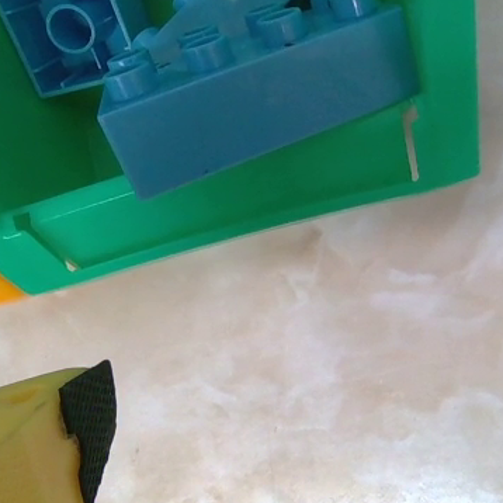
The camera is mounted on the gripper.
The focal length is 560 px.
> how far in front of the tool tip is the green bin located at (x=441, y=54), along the approach
[A] 62 mm
[B] 35 mm
[B]
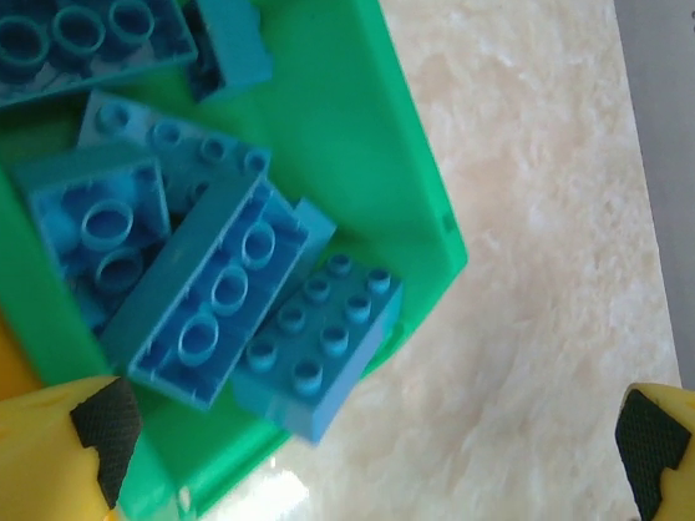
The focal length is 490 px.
> how far in front of the tool tip is the green bin located at (x=368, y=136), along the approach
[A] 96 mm
[B] 59 mm
[A]
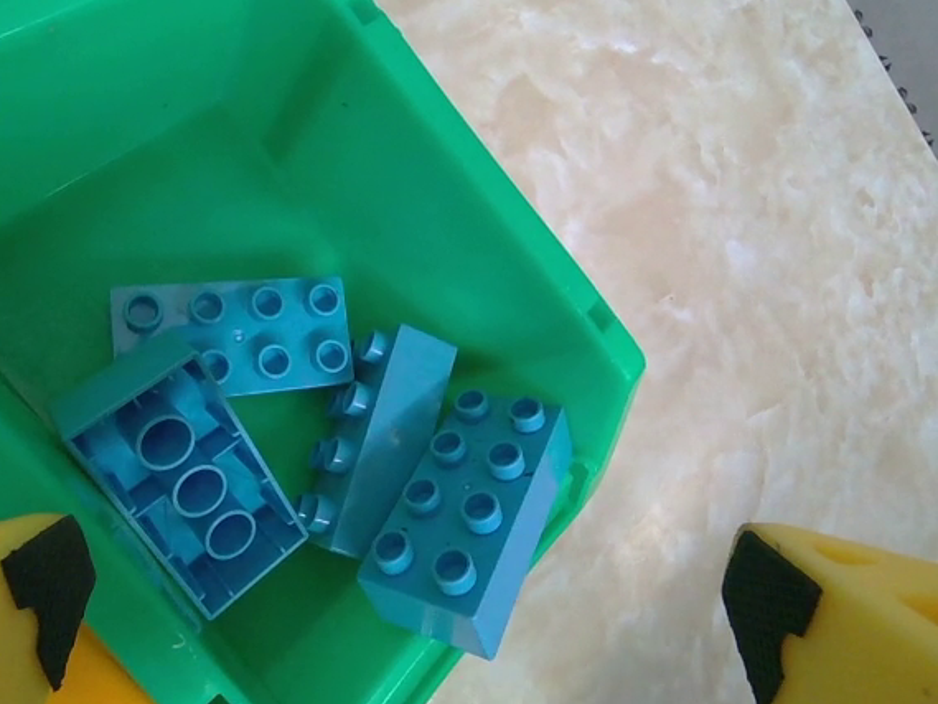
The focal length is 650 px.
> how far in front of the tool tip is the green bin located at (x=427, y=129), along the approach
[A] 239 mm
[B] 139 mm
[C] 81 mm
[D] 410 mm
[C]
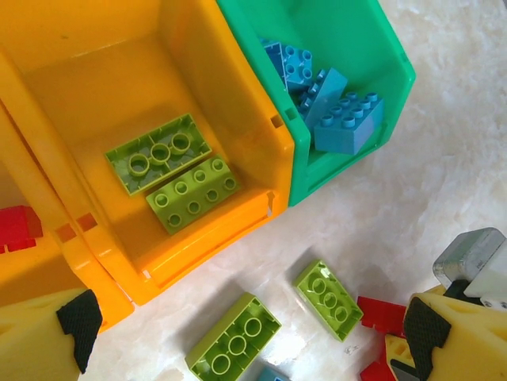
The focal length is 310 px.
> how far in front of the tool tip is the green bin located at (x=371, y=48), along the approach
[A] 93 mm
[B] 46 mm
[C] 384 mm
[D] 189 mm
[D]
